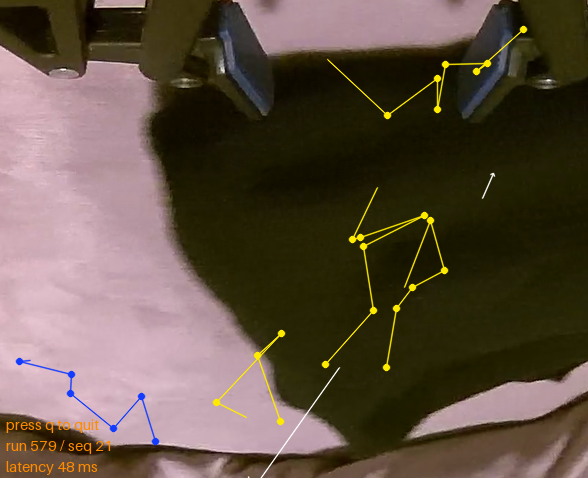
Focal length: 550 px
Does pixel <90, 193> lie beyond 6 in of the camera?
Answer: yes
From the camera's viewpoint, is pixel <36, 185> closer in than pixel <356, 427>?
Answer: yes
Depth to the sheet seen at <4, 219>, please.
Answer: 11.1 in
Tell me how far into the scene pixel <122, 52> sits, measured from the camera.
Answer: 3.5 in
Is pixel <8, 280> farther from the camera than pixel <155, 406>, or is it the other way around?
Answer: pixel <155, 406>
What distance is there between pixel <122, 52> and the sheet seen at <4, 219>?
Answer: 9.2 in
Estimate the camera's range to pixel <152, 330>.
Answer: 14.8 in
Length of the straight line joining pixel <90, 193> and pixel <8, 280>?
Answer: 4.7 in
